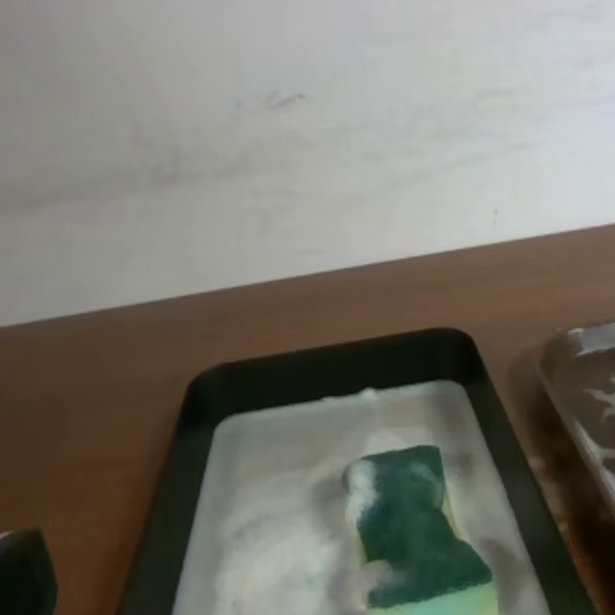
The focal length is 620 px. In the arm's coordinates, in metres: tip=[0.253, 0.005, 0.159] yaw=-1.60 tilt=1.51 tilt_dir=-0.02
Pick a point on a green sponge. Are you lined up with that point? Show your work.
Green sponge: pixel (434, 600)
Where the gripper would land, going straight down: below the image
Offset right in the image ≈ 0.009 m
Offset up in the image ≈ 0.096 m
Image right, in the arm's axes = (cos(yaw), sin(yaw)) = (cos(-1.60), sin(-1.60)) = (-0.029, -1.000)
Image up, in the arm's axes = (-sin(yaw), cos(yaw)) = (1.000, -0.029)
Move = offset right · image right + offset up · image up = 0.009 · (-0.029, -1.000) + 0.096 · (1.000, -0.029) = (0.096, -0.012) m
Goal = tip + move = (0.253, 0.005) + (0.096, -0.012) = (0.349, -0.007) m
Length of the move = √(0.096² + (-0.012)²) = 0.097 m
Lined up (within 0.02 m)? 0.097 ≥ 0.02, so no
